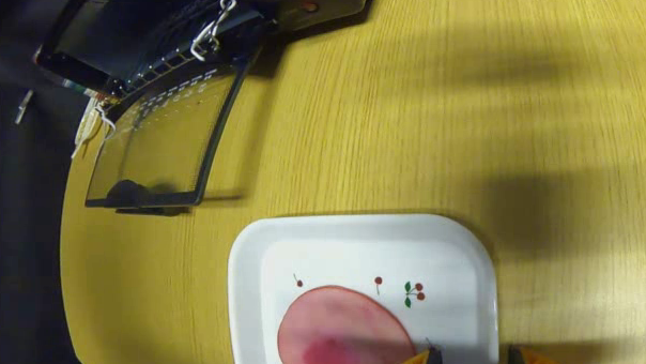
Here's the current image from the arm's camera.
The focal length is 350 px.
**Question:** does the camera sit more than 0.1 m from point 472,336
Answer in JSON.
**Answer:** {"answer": true}

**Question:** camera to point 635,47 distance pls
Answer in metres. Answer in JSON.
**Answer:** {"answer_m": 0.122}

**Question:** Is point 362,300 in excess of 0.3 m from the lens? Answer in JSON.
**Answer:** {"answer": false}

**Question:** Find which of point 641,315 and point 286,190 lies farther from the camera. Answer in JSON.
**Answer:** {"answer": "point 286,190"}

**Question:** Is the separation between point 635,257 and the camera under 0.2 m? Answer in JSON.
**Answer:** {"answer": true}

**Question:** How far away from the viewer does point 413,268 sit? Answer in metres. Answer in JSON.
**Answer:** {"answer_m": 0.157}

